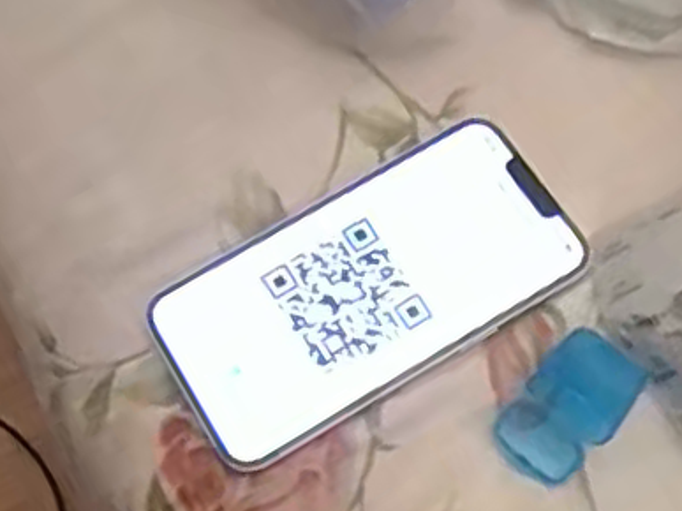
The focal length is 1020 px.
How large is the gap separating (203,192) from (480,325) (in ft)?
0.356

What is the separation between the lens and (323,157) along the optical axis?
1.223 feet

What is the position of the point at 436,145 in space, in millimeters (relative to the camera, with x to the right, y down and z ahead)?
(34, -40, 375)

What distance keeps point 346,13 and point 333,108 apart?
1.41 inches

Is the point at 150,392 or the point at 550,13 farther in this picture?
the point at 550,13

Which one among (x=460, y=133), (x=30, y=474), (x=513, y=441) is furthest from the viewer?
(x=30, y=474)

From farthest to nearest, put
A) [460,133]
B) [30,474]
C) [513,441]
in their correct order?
1. [30,474]
2. [460,133]
3. [513,441]

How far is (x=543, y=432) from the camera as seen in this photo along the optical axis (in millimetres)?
335

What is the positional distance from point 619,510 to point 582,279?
0.255 feet

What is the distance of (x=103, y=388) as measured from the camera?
0.356 m

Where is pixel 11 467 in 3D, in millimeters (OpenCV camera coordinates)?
(-277, 179, 844)

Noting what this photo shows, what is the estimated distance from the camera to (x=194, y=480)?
341 millimetres

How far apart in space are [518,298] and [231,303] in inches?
3.87

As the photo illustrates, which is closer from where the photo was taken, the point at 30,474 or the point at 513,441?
the point at 513,441

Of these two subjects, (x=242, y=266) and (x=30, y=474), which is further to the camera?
(x=30, y=474)

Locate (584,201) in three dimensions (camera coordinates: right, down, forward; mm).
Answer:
(86, -19, 369)

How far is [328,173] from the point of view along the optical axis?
37.0 centimetres

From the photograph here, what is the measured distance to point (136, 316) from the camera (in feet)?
1.164

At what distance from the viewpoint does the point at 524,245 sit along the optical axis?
360 mm

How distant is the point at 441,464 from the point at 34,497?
617 millimetres

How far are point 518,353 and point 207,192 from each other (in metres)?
0.123

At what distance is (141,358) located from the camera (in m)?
0.352

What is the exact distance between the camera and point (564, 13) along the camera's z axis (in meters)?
0.394
